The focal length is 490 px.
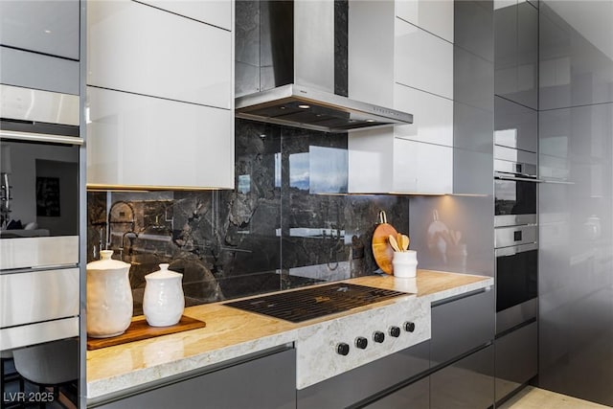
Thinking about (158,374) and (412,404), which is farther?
(412,404)

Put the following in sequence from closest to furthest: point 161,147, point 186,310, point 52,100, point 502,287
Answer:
point 52,100, point 161,147, point 186,310, point 502,287

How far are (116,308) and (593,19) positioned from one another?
135 inches

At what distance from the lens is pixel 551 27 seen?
3.44 meters

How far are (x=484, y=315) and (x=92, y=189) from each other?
2280mm

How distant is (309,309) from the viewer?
2080 mm

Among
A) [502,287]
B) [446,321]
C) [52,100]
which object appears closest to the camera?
[52,100]

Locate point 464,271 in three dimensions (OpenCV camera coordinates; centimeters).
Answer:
(101, 43, 312)

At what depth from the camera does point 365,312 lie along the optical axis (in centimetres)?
207

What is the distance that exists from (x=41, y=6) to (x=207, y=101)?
2.39 feet

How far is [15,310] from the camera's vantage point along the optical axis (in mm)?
1087

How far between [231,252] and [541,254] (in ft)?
7.60

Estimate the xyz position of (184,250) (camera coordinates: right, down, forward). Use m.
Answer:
(-0.53, 0.20, 2.11)

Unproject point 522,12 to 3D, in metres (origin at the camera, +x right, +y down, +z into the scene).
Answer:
(1.47, -1.30, 3.33)

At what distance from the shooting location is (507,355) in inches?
124

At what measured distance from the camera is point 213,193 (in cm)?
222

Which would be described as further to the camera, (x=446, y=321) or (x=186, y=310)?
(x=446, y=321)

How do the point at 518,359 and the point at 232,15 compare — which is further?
the point at 518,359

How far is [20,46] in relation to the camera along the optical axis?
3.67 ft

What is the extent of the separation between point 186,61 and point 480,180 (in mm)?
2021

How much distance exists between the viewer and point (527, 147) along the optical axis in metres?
3.33

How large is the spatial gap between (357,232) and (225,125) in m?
1.36

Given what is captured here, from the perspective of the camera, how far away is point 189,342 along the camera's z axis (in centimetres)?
160
